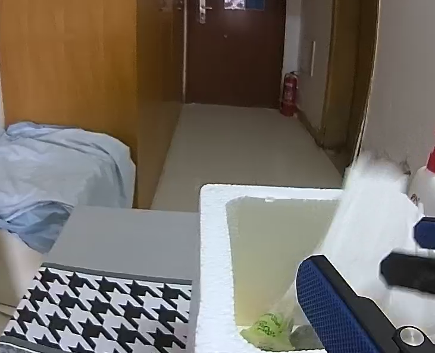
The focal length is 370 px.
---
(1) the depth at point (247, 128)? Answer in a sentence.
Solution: I'd say 325cm.
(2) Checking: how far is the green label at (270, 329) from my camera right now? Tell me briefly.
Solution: 27cm from the camera.
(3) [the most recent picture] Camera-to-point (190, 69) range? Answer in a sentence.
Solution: Its depth is about 374cm.
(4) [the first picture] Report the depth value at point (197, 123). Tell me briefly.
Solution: Approximately 328cm.
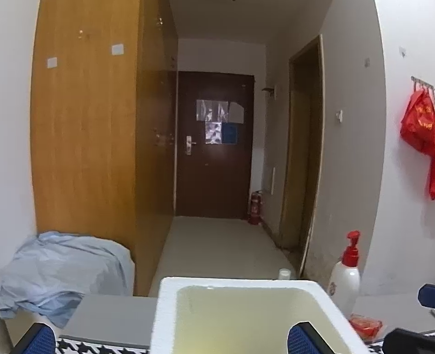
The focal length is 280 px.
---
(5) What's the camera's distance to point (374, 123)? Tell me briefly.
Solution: Somewhere near 140cm.
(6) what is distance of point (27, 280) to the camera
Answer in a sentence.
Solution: I'd say 90cm.
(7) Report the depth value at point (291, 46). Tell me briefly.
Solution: Around 275cm.
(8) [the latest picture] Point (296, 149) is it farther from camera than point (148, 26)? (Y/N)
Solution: Y.
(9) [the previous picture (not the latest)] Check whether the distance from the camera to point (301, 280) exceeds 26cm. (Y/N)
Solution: N.
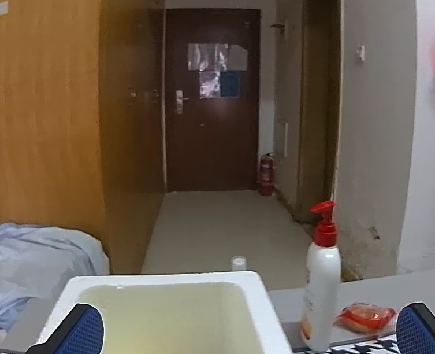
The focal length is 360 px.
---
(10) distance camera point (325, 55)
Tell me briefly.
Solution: Looks like 266cm.
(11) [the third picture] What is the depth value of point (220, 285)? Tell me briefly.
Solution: Roughly 31cm.
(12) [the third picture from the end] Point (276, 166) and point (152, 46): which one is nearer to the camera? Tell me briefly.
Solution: Point (152, 46), by the look of it.
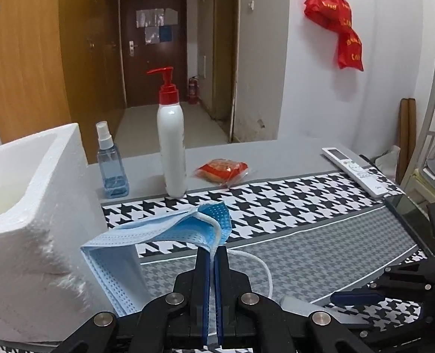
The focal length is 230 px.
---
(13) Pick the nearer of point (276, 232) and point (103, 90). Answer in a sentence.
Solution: Pretty sure it's point (276, 232).
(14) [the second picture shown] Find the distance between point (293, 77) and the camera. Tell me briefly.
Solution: Somewhere near 273cm.
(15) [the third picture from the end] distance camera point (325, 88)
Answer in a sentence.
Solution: Its depth is about 203cm.
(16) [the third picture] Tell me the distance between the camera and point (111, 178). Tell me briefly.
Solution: 155cm from the camera.
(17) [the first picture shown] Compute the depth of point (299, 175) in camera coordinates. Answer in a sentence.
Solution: The camera is 247cm from point (299, 175).
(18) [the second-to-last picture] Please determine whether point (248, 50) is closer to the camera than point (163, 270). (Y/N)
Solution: N.
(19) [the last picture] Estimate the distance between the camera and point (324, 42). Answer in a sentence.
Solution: I'd estimate 115cm.
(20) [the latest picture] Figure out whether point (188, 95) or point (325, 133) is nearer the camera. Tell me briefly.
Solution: Point (325, 133), it seems.
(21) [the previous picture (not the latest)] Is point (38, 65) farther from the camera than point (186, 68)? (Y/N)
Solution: N.
